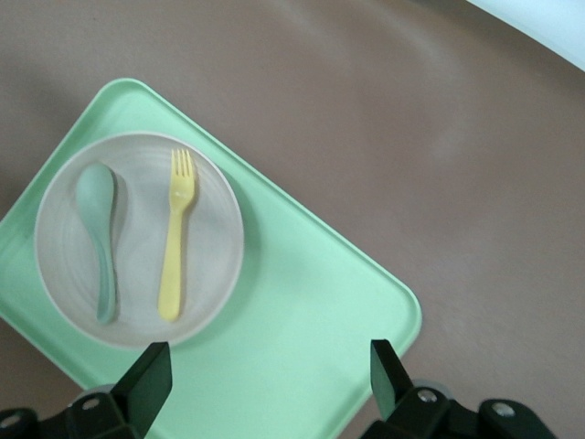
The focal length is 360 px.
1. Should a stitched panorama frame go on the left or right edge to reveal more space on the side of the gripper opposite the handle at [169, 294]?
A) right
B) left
A
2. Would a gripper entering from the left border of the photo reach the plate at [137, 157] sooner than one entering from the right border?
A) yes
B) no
A
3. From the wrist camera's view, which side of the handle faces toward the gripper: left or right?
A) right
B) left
A
